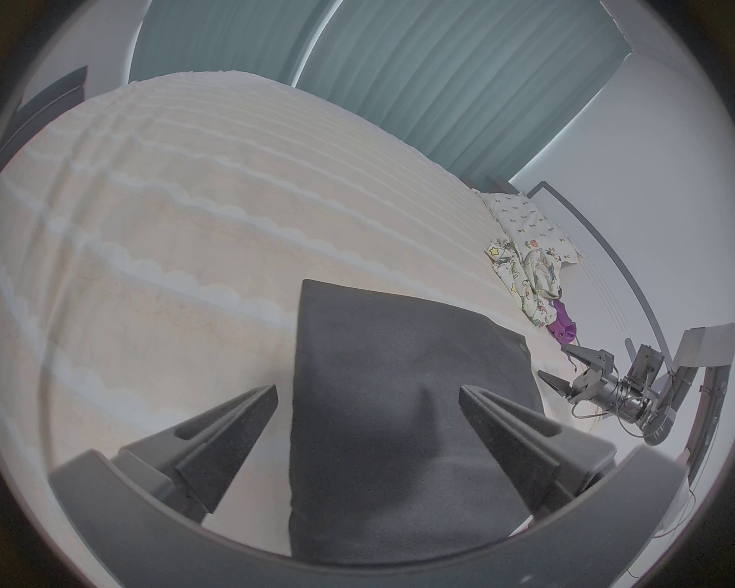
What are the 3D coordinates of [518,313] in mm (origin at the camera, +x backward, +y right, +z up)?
(-369, 332, -42)

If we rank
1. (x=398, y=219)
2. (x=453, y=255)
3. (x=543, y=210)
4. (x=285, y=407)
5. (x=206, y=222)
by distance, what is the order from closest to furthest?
(x=285, y=407) < (x=206, y=222) < (x=398, y=219) < (x=453, y=255) < (x=543, y=210)

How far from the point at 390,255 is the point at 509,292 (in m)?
0.353

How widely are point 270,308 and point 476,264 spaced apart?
37.8cm

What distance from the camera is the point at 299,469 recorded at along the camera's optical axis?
0.076 meters

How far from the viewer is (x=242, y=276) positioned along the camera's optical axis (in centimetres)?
12.0

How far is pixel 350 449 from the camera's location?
90 millimetres

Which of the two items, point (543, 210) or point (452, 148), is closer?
point (543, 210)

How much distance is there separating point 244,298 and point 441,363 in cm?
15.4

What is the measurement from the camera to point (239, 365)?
0.093 m

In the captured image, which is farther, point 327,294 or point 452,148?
point 452,148

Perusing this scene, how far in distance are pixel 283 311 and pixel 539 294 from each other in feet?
1.928

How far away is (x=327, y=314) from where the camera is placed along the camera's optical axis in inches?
5.34

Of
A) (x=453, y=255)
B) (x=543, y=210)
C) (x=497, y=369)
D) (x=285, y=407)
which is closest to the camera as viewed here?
(x=285, y=407)

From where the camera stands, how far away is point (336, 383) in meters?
0.109

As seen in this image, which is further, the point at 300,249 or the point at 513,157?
the point at 513,157

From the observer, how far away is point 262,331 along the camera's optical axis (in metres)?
0.109

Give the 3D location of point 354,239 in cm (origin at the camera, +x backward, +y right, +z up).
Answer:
(-20.1, -1.3, 5.6)

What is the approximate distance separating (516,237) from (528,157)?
108.5cm

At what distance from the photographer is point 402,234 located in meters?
0.263

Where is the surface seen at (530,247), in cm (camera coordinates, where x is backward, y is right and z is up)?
(-81.0, 81.9, 23.4)

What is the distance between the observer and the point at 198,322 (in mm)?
91

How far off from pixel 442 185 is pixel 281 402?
807mm
